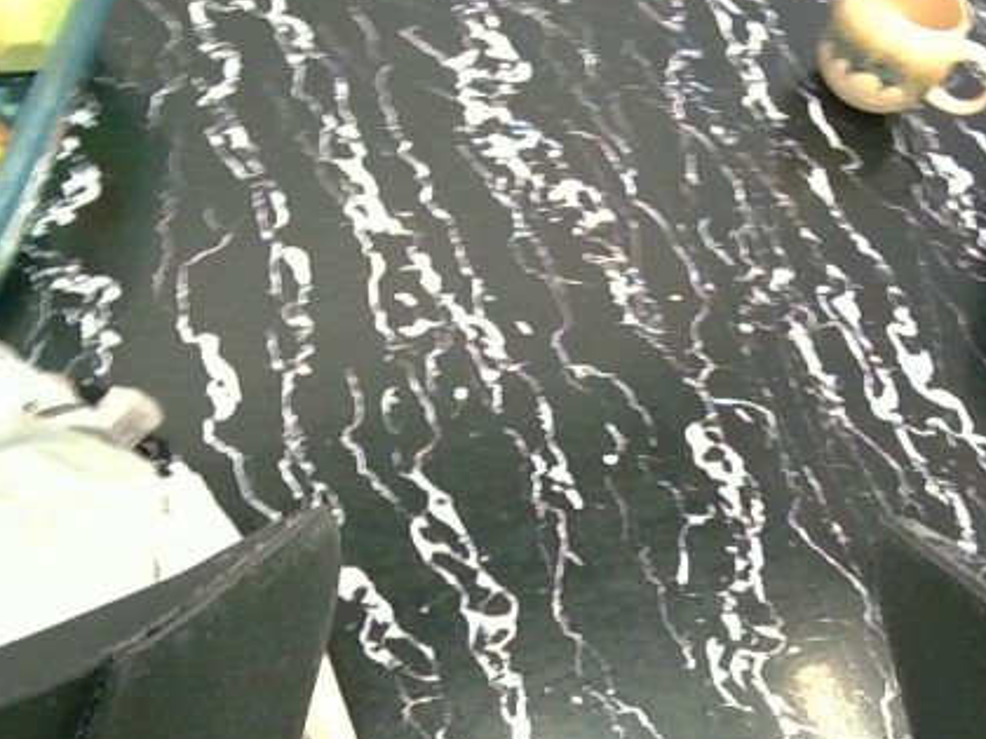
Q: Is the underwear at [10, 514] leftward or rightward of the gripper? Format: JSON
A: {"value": "left"}
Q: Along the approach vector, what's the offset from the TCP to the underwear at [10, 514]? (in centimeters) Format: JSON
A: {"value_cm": 12.5}
